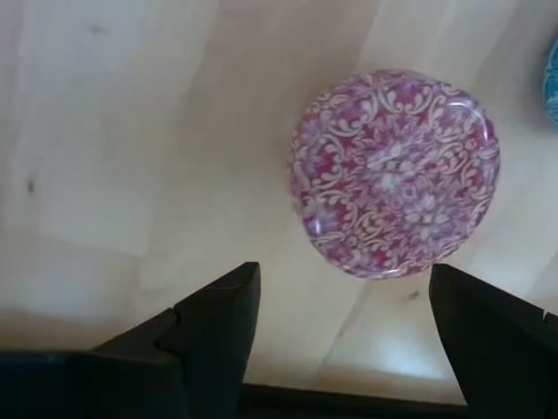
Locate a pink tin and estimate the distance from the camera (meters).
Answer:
(395, 172), 0.099 meters

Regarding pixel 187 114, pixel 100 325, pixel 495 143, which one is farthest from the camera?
pixel 100 325

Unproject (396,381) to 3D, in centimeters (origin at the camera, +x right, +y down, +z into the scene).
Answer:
(6.5, 9.4, 20.0)

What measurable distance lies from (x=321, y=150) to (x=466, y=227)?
0.049m

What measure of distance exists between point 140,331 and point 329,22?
10.0 centimetres

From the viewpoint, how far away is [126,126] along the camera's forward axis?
0.119 metres

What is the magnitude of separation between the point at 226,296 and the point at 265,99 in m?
0.068

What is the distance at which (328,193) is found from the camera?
10.2 centimetres

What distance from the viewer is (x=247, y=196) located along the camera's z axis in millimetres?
136

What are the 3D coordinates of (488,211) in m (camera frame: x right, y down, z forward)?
(0.093, 0.001, 0.159)

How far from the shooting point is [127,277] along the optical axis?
0.142 meters

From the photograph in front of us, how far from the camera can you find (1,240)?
5.06 inches

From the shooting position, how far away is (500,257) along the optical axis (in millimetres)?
173

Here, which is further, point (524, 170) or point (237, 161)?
point (524, 170)

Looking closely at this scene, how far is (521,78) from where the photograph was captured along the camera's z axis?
13.4 centimetres

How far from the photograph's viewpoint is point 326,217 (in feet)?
0.344

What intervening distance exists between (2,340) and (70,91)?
97mm

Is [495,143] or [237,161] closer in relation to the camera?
[495,143]
